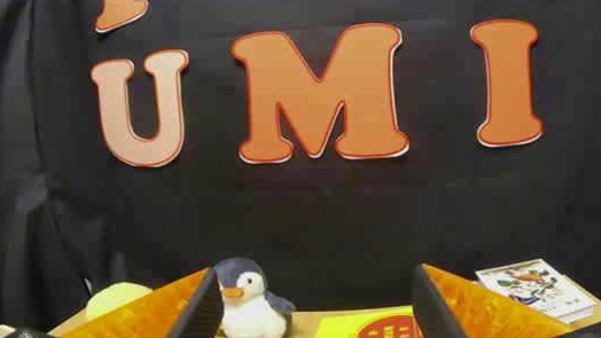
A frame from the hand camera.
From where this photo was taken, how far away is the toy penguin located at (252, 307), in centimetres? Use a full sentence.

The z-distance from the camera to the toy penguin located at (252, 307) is 63.2 centimetres.

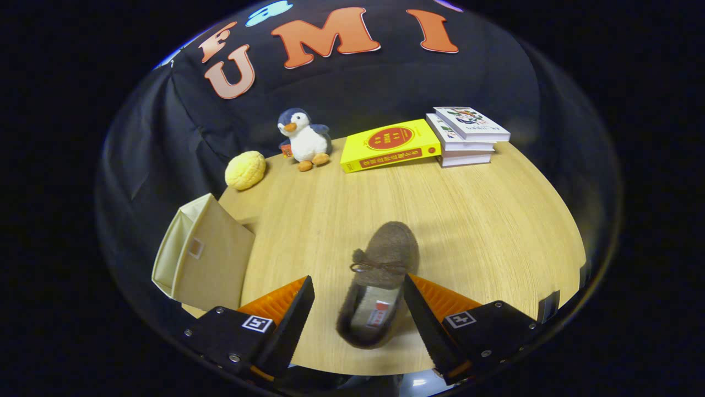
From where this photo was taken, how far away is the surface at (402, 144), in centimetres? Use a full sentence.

The z-distance from the camera to the surface at (402, 144) is 43.0 centimetres.

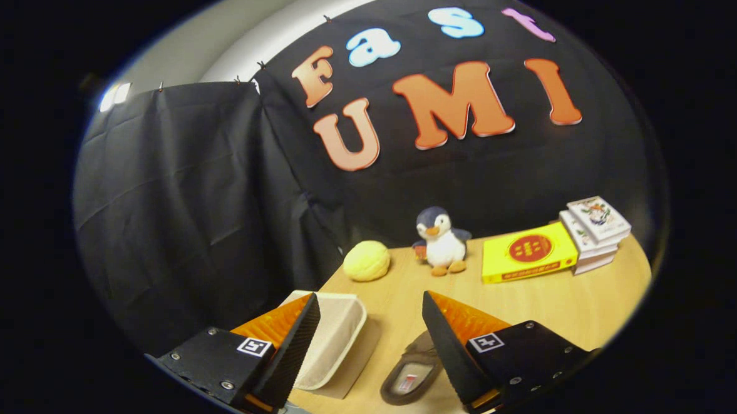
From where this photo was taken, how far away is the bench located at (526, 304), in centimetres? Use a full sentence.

The z-distance from the camera to the bench located at (526, 304) is 31.3 centimetres.

